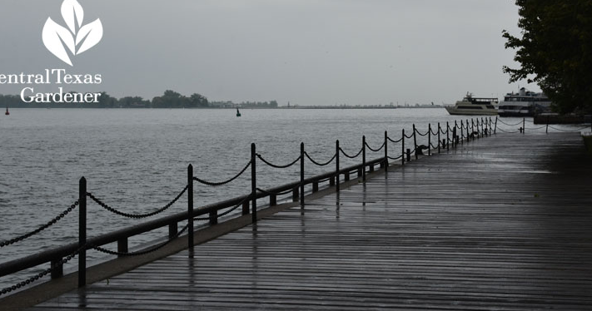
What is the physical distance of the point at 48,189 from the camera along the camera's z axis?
118ft

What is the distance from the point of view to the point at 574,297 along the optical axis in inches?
309

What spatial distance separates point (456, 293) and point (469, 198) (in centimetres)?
977

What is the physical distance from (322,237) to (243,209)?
3.74 metres

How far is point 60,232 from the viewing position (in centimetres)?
2188

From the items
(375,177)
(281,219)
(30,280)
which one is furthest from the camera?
(375,177)

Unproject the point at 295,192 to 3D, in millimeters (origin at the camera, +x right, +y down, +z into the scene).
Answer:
(-18, 823, 17830)

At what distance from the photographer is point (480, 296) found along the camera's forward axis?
791 centimetres

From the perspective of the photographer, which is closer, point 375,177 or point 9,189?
point 375,177

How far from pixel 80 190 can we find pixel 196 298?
1.92 meters

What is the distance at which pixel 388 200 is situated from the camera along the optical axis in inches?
674

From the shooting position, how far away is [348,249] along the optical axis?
1077 cm

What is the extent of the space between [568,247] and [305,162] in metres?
41.9

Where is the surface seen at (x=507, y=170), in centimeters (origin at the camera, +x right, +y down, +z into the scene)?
(679, 47, 2578)

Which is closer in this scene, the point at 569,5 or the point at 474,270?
the point at 474,270

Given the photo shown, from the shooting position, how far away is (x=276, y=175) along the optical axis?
40068 millimetres

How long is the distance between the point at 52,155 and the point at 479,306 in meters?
60.8

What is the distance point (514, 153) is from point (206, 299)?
2978 centimetres

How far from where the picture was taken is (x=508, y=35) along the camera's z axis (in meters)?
39.6

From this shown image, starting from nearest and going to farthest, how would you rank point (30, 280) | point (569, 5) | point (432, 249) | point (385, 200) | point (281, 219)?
point (30, 280) < point (432, 249) < point (281, 219) < point (385, 200) < point (569, 5)

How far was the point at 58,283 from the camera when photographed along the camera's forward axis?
348 inches

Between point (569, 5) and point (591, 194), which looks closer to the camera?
point (591, 194)

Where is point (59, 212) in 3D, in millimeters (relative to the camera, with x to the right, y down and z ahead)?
(-8135, 1962, 27651)
